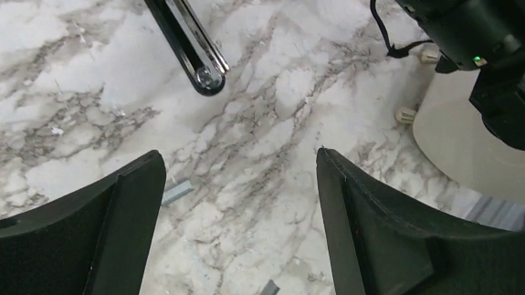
Prompt: Is the marble less than 10 cm away from the gripper tips or not? (Y/N)
Response: N

